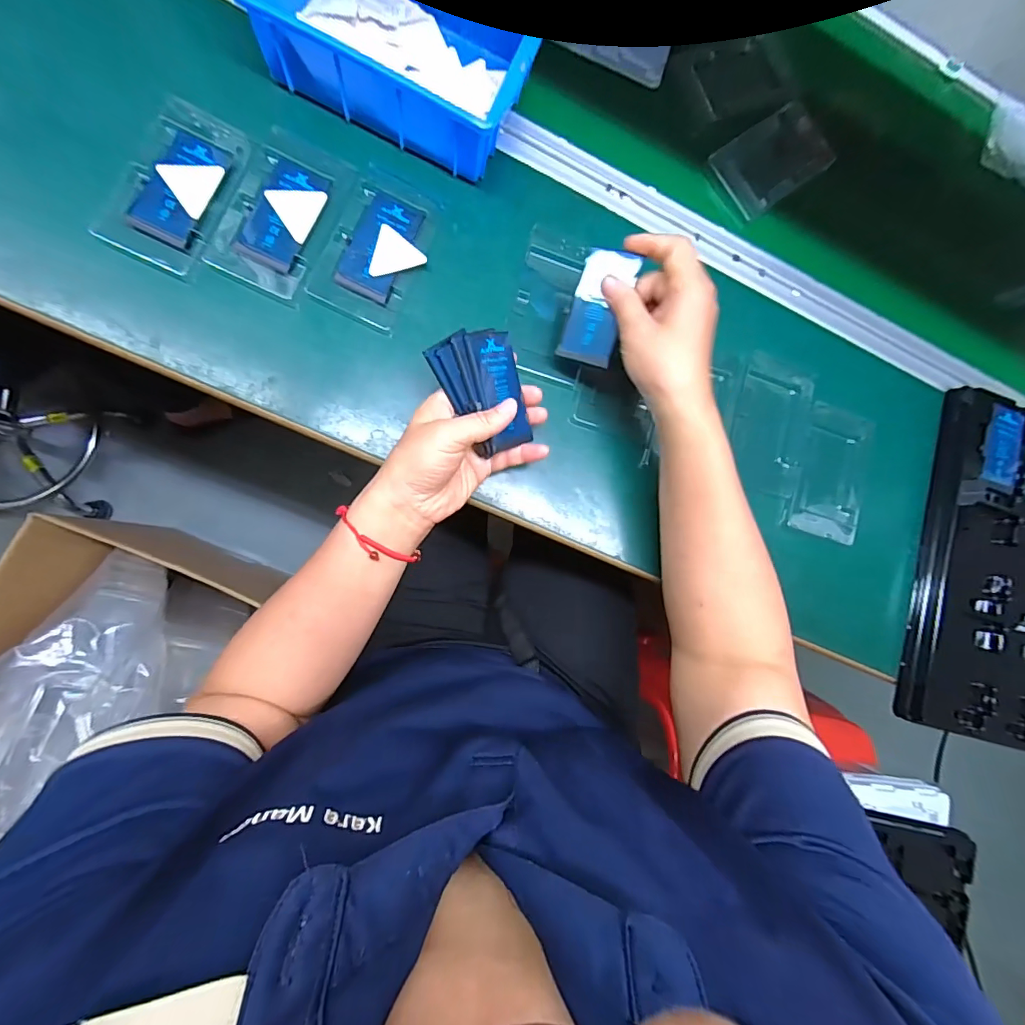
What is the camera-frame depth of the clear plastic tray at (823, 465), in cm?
44.1
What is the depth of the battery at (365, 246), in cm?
37.5
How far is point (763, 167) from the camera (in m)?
0.440
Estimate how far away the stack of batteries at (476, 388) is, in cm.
34.0
